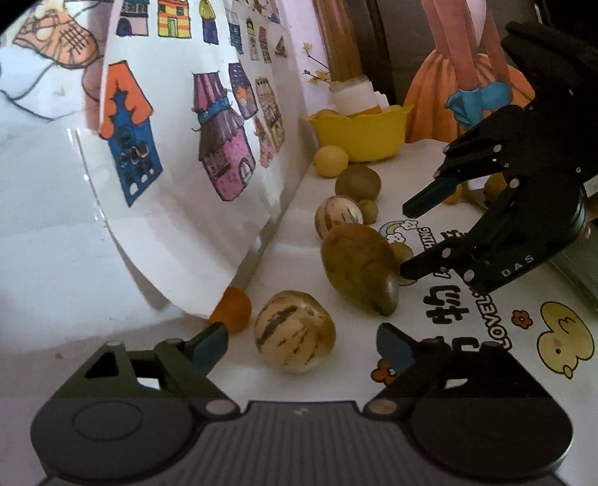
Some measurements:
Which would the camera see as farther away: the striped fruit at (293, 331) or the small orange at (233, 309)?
the small orange

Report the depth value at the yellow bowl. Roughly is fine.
about 442 millimeters

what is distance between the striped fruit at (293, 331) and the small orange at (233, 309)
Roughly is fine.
about 63 millimeters

